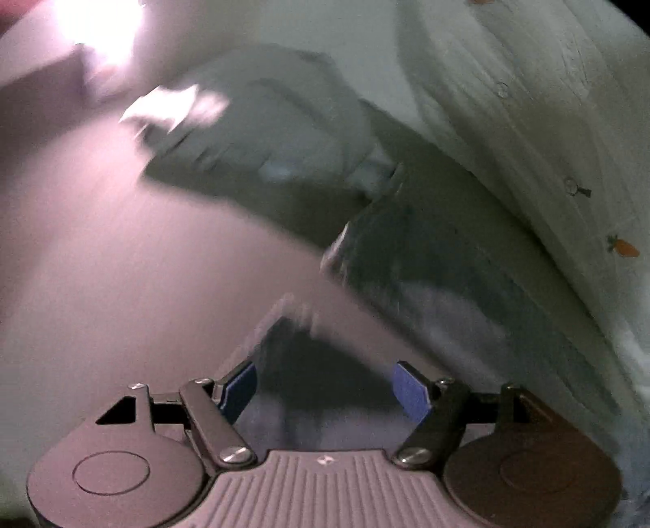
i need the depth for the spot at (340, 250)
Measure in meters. Close to 0.266 meters.
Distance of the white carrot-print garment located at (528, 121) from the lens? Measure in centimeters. 36.6 centimeters.
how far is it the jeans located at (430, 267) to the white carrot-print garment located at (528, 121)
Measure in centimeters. About 35.6 centimeters, straight-line.
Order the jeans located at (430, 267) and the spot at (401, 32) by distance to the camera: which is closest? The jeans located at (430, 267) is closest.
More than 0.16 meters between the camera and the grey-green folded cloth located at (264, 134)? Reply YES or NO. YES
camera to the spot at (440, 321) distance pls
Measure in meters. The camera is 0.264 meters from the spot at (440, 321).
